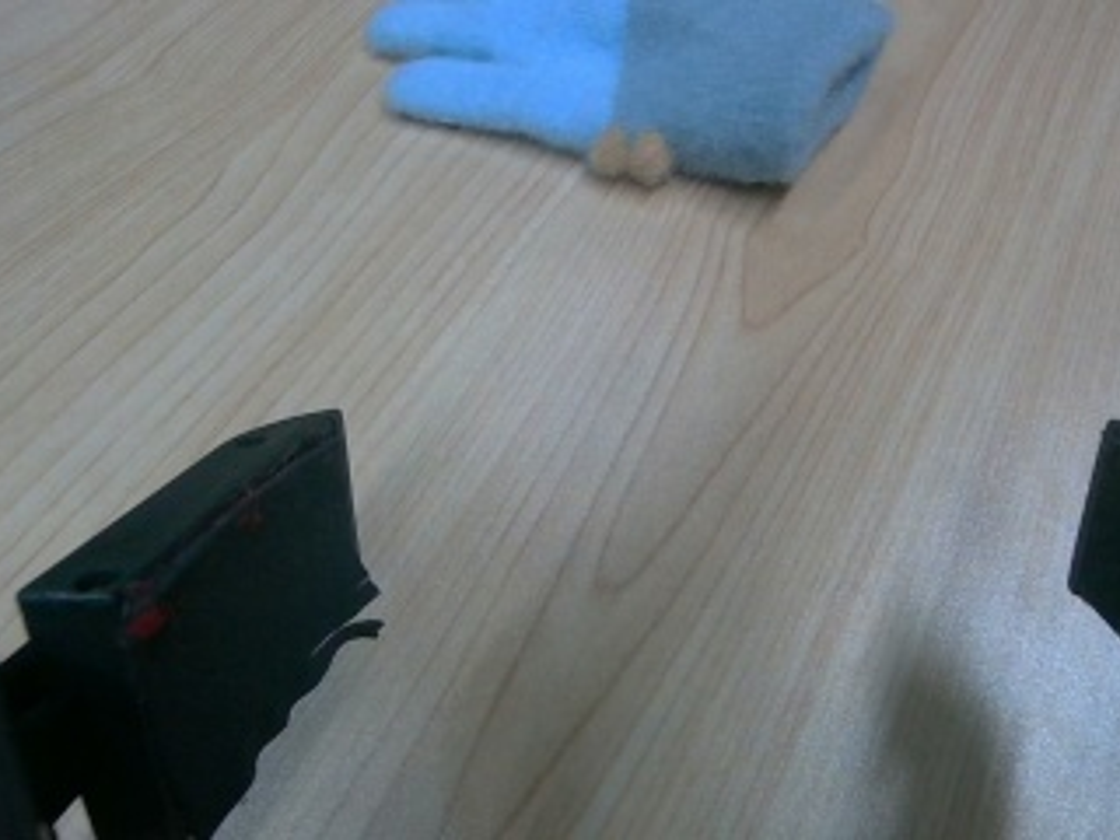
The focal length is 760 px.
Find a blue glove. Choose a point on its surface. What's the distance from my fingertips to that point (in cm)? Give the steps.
Where the fingertips would meet: pixel (708, 471), depth ≈ 11.4 cm
Blue glove: pixel (708, 89), depth ≈ 16.0 cm
Ahead = object depth - fingertip depth = 16.0 - 11.4 = 4.6 cm
Right of the fingertips ≈ 0.4 cm
Down from the fingertips ≈ -7.7 cm
Distance = √(ahead² + right² + down²) = √(4.6² + 0.4² + (-7.7)²) = 9.0 cm
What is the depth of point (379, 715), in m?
0.112
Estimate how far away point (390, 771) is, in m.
0.108
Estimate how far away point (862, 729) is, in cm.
10.9
